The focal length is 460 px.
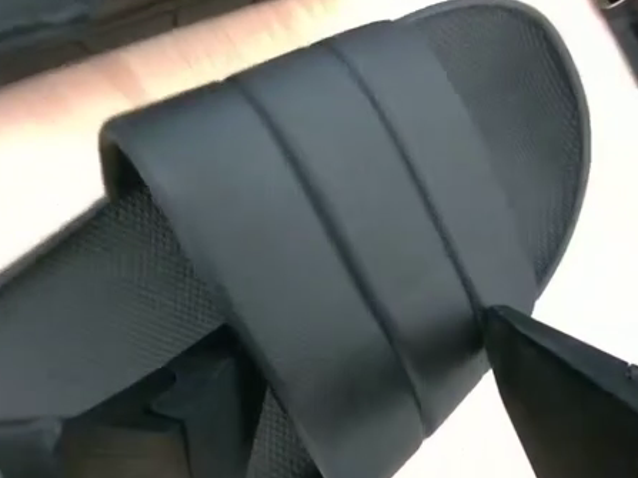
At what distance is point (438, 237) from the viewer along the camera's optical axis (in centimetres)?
10.3

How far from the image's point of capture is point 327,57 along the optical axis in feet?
0.331

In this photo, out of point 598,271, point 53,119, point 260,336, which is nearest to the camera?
point 260,336

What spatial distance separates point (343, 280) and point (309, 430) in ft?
0.100

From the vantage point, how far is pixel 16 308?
0.114 meters

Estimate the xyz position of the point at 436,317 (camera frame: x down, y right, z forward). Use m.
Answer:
(0.018, 0.026, 0.102)

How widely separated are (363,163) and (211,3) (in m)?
0.208

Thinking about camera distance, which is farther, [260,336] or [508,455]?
[508,455]

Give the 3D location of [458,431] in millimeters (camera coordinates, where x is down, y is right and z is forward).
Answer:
(134, 98, 317)

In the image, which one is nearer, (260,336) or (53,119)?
(260,336)

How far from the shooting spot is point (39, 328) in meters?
0.115

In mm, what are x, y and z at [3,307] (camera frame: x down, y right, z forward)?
(17, -76, 114)

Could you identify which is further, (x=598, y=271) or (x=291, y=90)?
(x=598, y=271)

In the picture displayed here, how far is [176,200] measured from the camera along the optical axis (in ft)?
0.276

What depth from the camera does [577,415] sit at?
0.233 feet

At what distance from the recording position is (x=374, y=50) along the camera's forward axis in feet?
0.338

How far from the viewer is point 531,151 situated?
13.9cm

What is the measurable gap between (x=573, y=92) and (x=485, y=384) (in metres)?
0.237

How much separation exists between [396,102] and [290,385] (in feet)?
0.210

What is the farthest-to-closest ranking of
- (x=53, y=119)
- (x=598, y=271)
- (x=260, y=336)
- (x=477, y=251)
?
(x=598, y=271), (x=53, y=119), (x=477, y=251), (x=260, y=336)

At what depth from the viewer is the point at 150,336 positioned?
4.68 inches

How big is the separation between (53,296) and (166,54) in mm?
217

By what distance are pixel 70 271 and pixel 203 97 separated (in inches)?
2.25
